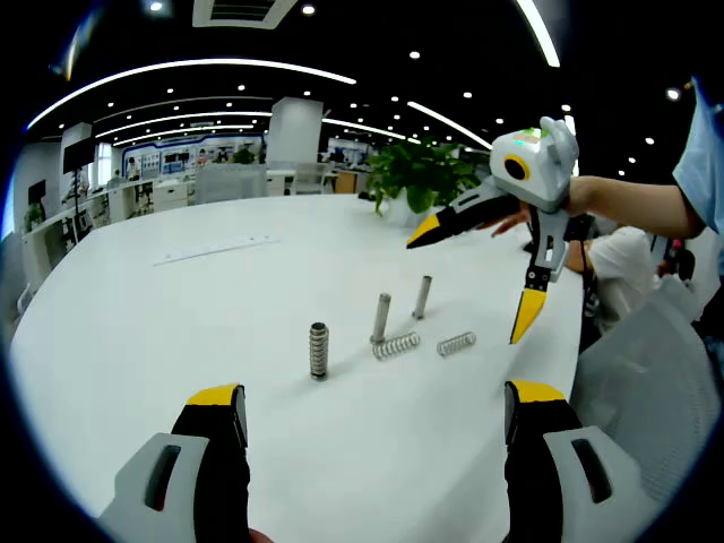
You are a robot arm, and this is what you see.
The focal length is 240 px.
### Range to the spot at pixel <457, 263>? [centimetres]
52.0 centimetres

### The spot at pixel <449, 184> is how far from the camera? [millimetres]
630 millimetres

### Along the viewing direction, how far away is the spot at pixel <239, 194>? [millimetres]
1146 millimetres

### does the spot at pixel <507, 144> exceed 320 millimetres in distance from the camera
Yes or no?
No

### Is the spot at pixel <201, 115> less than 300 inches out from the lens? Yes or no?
Yes

